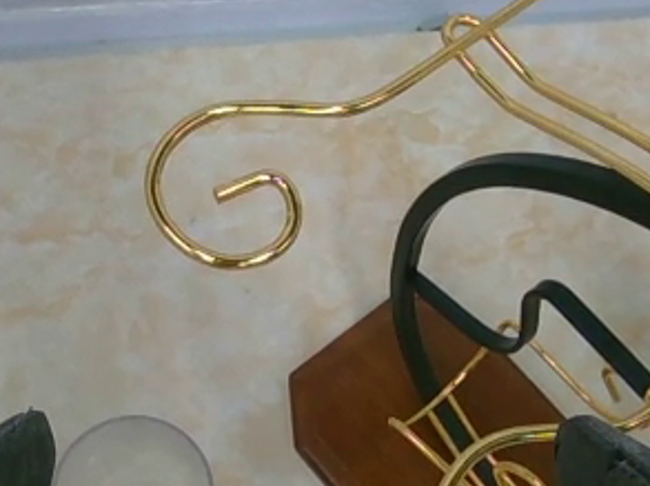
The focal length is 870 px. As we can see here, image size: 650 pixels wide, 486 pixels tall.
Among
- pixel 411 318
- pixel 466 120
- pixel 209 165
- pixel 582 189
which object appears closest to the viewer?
pixel 582 189

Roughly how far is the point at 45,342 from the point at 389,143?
0.863 feet

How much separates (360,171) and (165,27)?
17.5 cm

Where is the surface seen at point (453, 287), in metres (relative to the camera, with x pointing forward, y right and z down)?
(0.561, 0.082, 0.029)

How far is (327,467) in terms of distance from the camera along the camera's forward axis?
0.487m

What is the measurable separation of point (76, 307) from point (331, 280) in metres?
0.159

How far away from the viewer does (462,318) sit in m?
0.407

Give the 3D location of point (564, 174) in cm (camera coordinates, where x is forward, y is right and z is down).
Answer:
(30.5, 8.2, -2.3)

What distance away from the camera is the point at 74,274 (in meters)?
0.532

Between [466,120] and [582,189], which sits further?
[466,120]

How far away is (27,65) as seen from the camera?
0.596 meters

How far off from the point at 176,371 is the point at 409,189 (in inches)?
7.81

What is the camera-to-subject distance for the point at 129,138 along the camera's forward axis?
580 mm

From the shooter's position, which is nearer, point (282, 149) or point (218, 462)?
point (218, 462)

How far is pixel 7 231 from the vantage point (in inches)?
21.22

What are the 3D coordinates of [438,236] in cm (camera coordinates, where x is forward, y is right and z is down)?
(57.6, 7.4, -0.3)

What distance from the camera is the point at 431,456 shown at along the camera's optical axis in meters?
0.487

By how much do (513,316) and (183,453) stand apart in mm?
316

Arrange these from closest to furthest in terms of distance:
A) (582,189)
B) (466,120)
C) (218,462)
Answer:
(582,189), (218,462), (466,120)

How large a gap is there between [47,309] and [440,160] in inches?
10.90

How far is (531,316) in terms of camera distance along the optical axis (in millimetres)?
361

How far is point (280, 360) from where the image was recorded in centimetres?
52.4
